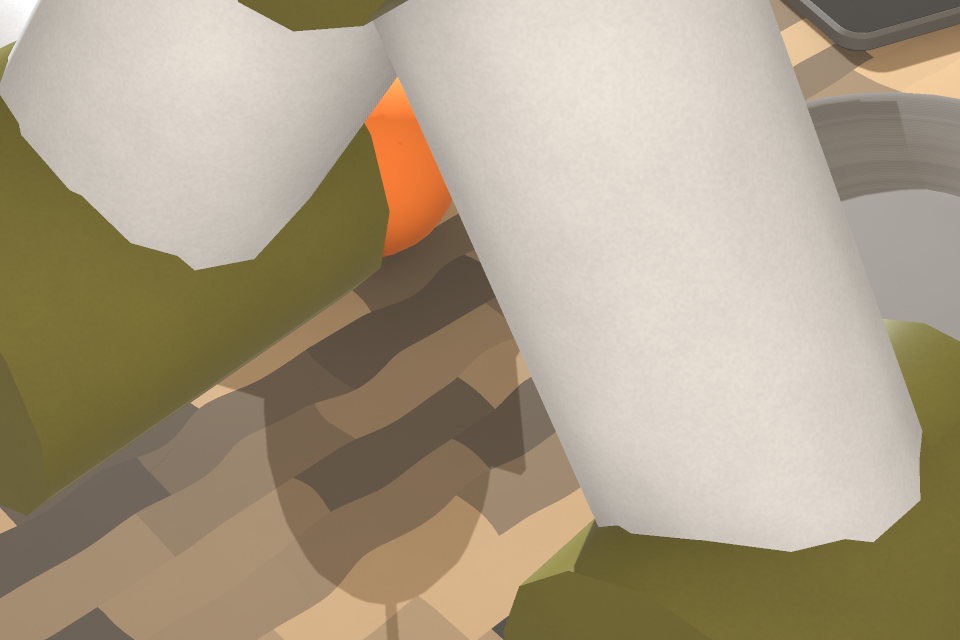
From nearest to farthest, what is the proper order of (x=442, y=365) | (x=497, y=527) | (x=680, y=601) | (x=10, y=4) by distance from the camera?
1. (x=680, y=601)
2. (x=10, y=4)
3. (x=497, y=527)
4. (x=442, y=365)

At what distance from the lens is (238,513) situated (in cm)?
44.6

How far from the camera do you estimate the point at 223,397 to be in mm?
480

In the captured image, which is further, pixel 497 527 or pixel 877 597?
pixel 497 527

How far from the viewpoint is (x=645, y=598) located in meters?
0.262

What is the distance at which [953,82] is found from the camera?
0.595 m

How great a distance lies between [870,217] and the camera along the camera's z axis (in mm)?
531

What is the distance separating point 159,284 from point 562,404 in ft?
0.254

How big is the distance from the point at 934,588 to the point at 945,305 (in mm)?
243

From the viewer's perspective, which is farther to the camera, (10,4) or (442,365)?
(442,365)

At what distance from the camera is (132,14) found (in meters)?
0.261

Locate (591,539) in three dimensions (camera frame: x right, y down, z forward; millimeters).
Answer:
(20, 39, 286)

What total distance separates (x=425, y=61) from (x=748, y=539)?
0.315 feet

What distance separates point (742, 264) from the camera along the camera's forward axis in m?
0.252

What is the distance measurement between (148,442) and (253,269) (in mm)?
176

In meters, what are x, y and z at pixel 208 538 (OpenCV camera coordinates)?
(-0.075, 0.060, 0.440)

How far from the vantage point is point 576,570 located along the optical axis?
27.4 cm

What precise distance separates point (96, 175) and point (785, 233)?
0.391ft

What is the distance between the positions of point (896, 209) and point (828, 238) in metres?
0.284

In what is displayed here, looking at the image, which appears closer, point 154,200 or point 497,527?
point 154,200

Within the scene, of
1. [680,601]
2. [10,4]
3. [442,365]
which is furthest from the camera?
[442,365]

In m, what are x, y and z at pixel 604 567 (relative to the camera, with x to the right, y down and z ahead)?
(0.021, 0.042, 0.272)

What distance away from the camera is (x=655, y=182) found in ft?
0.803
